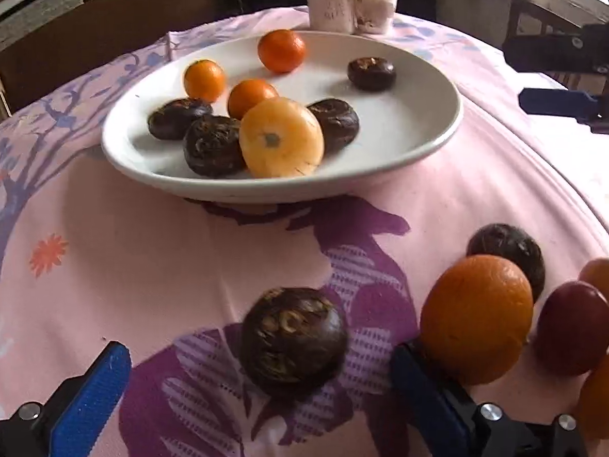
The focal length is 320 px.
Operator: Sliding the orange at x=476, y=312 away from the dark brown fruit at x=293, y=332? Push it right or left, as the camera sees it?
Robot: right
Operator: If I drag the orange at x=476, y=312 straight away from the dark brown fruit at x=293, y=332, which way does it move in the image, right or left?
Robot: right
Operator: If the white plate at x=407, y=120 were pushed a little toward the right edge of the frame, would it get farther from the centre?
Robot: yes
